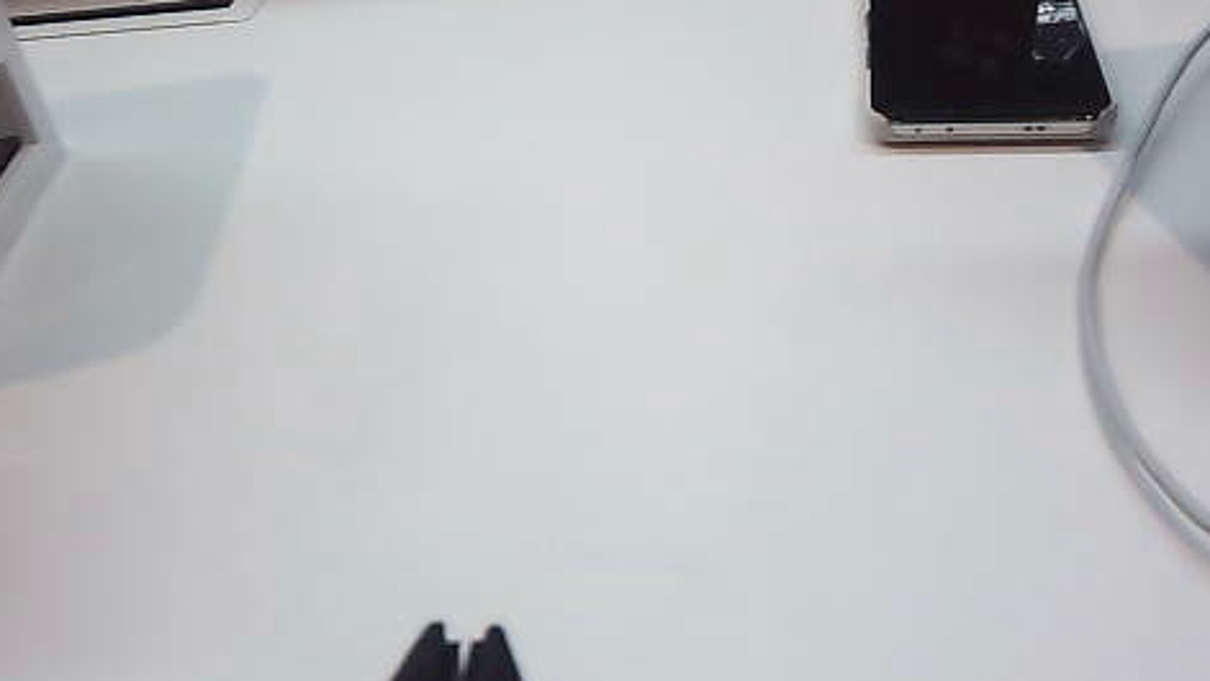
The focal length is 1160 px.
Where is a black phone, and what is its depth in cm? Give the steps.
Position in the image: (985, 32)
Opposite edges: (867, 37), (1090, 37)
Size in pixels = 1090 - 867 = 223 px
True size ~ 7.6 cm
Depth = focal length * true size / size in pixels = 1160 * 7.6 / 223 = 39.5 cm
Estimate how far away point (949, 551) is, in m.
0.25
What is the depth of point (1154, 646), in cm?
22.8
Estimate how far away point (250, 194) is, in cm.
41.6
